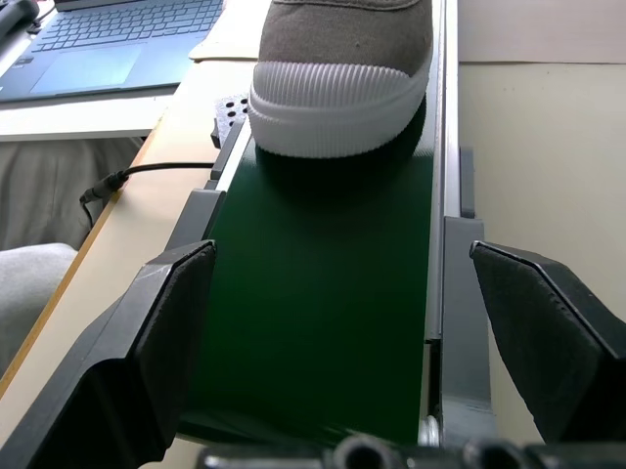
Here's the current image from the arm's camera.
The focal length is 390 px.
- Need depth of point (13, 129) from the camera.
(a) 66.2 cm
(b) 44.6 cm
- (b)
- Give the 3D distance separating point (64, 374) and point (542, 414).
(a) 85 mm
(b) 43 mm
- (a)
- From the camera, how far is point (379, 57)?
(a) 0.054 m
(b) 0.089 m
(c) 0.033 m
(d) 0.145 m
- (d)
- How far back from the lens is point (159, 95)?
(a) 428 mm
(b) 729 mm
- (a)
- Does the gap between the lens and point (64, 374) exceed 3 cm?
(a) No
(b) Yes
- (b)
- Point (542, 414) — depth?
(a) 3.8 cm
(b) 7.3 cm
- (b)
